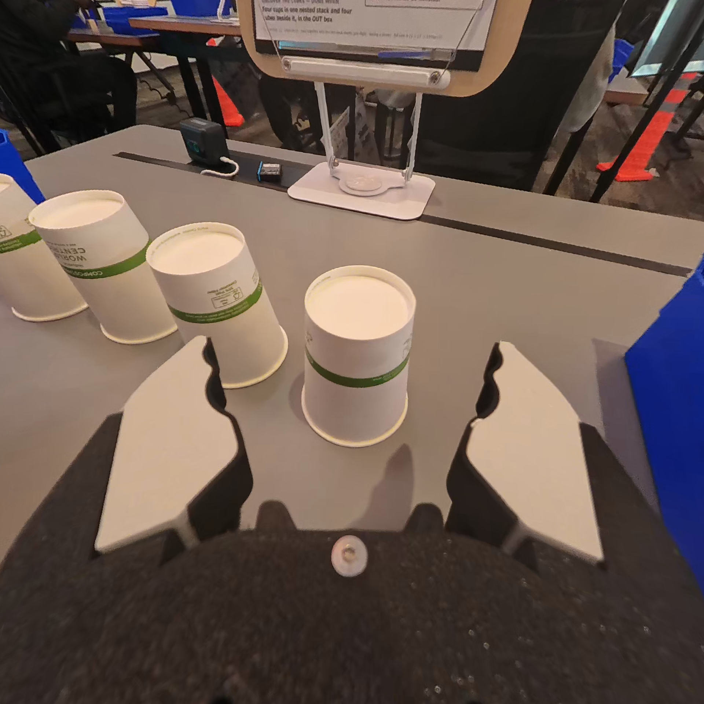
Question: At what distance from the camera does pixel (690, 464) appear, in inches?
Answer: About 7.3 inches

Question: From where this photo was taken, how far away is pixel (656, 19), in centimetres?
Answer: About 72.5 centimetres

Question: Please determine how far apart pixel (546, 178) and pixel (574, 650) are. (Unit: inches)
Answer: About 119.9 inches

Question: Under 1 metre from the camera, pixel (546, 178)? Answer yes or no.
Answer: No

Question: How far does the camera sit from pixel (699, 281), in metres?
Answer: About 0.214 metres

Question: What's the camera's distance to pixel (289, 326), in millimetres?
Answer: About 304 millimetres

